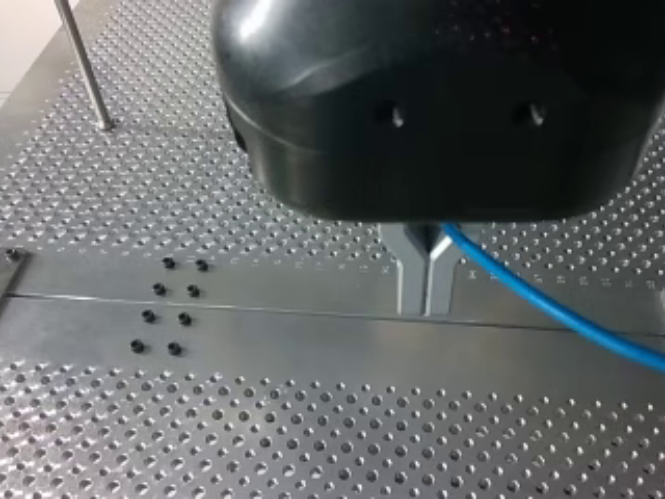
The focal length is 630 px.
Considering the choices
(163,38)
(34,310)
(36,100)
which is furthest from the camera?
(163,38)

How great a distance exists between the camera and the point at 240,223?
0.621m

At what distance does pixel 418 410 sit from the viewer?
18.88 inches

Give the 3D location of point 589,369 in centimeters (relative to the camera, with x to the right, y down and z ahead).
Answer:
(20.8, 9.7, 49.7)

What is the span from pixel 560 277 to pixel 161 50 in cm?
57.4

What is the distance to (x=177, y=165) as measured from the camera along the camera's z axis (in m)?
0.683

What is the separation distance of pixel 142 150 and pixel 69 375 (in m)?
0.277

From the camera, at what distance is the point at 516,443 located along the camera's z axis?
0.457 meters

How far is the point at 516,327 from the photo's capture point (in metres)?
0.528

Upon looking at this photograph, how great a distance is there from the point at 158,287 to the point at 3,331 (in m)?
0.127

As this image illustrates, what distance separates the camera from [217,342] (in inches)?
20.85

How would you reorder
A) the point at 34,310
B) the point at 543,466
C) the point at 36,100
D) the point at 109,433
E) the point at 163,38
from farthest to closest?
1. the point at 163,38
2. the point at 36,100
3. the point at 34,310
4. the point at 109,433
5. the point at 543,466

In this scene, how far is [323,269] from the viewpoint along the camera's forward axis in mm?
579

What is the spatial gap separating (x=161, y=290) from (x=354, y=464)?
0.233 metres

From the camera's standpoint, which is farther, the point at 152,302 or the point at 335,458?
the point at 152,302

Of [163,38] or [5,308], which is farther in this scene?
[163,38]

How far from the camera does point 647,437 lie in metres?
0.455

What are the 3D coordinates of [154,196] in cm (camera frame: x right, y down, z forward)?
(-17.7, -5.3, 65.1)

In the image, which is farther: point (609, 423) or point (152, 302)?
point (152, 302)

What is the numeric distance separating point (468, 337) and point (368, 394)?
9.9 centimetres

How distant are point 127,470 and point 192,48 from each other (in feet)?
1.835

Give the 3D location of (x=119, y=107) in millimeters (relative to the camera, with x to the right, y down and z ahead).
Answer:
(-244, -163, 753)

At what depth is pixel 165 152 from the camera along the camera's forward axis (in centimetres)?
69.6
